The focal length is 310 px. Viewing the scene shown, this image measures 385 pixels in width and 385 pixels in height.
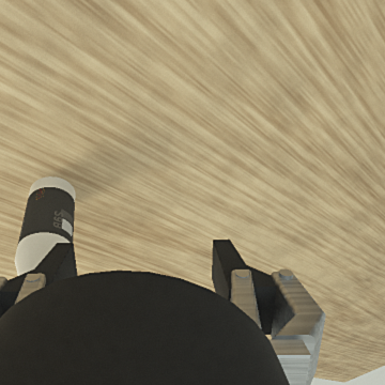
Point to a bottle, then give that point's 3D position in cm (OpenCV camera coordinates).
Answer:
(45, 222), at (-11.7, 2.3, 23.3)

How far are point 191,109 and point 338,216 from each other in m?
0.270

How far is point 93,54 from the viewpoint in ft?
0.713

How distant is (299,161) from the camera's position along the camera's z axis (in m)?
0.342

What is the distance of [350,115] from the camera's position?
0.318 m

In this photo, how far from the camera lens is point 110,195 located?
1.008ft

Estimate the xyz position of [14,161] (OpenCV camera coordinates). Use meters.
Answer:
(-0.156, -0.028, 0.254)

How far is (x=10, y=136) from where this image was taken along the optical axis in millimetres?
239

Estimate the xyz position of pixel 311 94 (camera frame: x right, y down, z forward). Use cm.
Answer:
(10.5, -8.8, 29.0)

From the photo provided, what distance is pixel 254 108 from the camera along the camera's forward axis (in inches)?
11.17

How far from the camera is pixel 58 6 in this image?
19.2 cm

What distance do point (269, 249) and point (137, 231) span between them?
0.643ft

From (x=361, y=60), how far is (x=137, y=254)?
301mm

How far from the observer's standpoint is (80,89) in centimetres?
23.0

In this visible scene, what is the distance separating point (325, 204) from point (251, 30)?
0.247 meters
